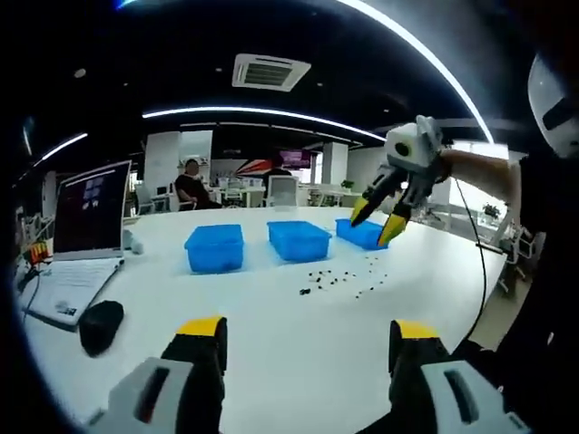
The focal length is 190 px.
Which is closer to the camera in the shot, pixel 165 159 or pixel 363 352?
pixel 363 352

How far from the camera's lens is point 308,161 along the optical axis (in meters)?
3.442

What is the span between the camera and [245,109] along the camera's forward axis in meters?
3.375

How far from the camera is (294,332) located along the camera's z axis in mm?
197

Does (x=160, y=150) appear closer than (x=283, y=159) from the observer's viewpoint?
No

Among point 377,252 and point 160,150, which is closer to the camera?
point 377,252

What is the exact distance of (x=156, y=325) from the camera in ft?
0.566

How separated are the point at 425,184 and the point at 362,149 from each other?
5769 mm

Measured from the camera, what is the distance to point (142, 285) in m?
0.253

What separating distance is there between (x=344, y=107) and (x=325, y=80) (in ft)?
3.560

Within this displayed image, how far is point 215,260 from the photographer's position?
342 mm

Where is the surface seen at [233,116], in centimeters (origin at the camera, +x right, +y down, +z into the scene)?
(-136.3, -243.8, 400.7)

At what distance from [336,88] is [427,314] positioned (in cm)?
332.8

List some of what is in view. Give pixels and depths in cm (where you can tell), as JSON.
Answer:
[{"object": "white table", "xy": [272, 336], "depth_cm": 18.8}, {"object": "laptop", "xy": [85, 217]}, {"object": "dark mouse", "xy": [99, 325]}]

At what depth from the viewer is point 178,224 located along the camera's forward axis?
0.718m

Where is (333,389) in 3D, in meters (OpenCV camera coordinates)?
(0.037, 0.153, 0.115)

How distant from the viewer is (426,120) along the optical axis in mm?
191

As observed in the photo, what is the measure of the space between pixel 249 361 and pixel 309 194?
5.371 m
